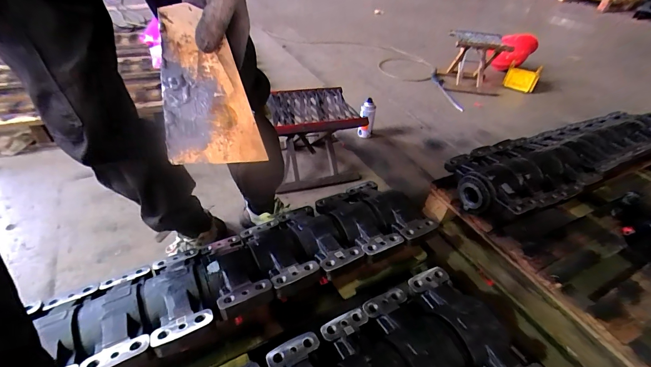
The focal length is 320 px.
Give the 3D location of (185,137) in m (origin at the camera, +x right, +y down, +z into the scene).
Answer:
(-0.166, -0.054, 0.373)

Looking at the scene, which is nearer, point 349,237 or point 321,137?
point 349,237

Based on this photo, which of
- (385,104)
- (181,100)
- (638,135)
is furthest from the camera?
(385,104)

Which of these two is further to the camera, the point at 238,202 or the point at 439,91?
the point at 439,91

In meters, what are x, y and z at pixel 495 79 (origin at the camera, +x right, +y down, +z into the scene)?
(1.078, -0.658, 2.002)

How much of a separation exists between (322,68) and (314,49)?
0.238 meters

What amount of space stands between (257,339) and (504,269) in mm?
708

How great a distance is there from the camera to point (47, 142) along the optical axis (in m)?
1.081

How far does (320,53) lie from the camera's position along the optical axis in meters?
2.144

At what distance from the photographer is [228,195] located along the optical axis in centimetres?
98.7

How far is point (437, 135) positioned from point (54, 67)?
1.349 metres

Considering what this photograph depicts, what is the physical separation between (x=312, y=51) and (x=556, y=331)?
196.6 cm

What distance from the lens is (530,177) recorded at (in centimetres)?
86.6

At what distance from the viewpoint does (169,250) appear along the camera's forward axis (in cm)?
74.2

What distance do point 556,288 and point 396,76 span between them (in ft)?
4.880

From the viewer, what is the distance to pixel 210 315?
46.3cm

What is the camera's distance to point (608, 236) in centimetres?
86.0

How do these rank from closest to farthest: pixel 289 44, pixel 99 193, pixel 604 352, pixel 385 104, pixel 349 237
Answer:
pixel 349 237
pixel 604 352
pixel 99 193
pixel 385 104
pixel 289 44

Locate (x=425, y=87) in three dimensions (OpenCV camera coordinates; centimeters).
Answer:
(56.3, -54.1, 177.9)

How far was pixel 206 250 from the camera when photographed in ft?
2.104

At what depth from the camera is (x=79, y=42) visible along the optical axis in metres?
0.406

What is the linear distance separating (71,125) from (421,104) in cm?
151.0
